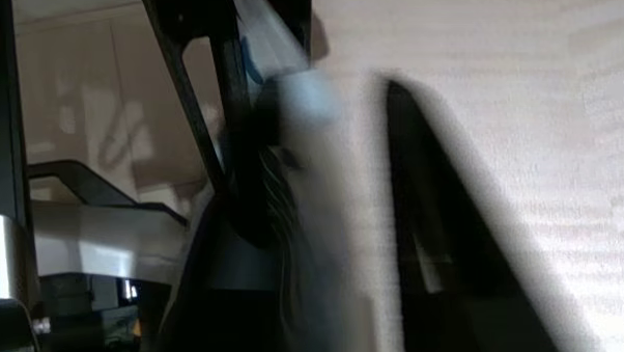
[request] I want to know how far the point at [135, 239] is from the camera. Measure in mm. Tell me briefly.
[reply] Relative to the camera, the point at [135, 239] sits at a depth of 792 millimetres.
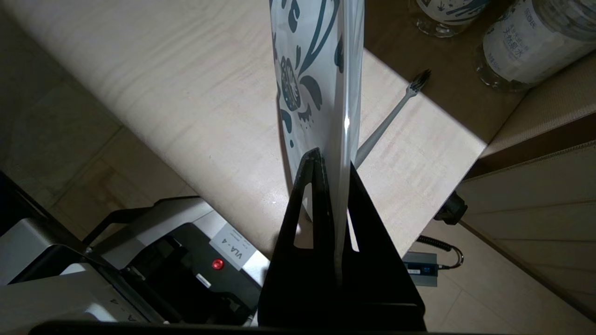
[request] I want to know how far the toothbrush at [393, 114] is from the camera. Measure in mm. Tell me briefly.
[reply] Relative to the camera, the toothbrush at [393, 114] sits at a depth of 278 millimetres.
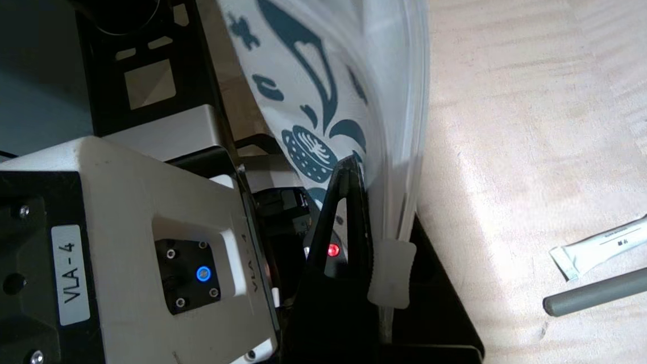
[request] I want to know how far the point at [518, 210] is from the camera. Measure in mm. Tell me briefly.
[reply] Relative to the camera, the point at [518, 210] sits at a depth of 219 millimetres.
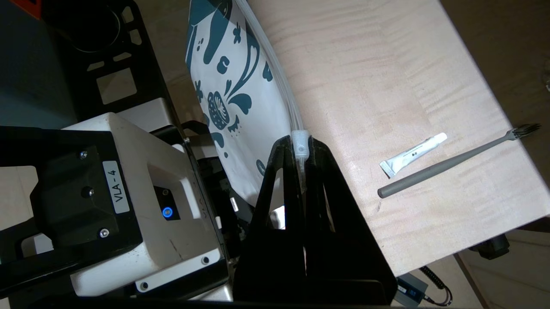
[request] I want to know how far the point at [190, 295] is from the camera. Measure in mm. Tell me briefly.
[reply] Relative to the camera, the point at [190, 295] sits at a depth of 401 millimetres.
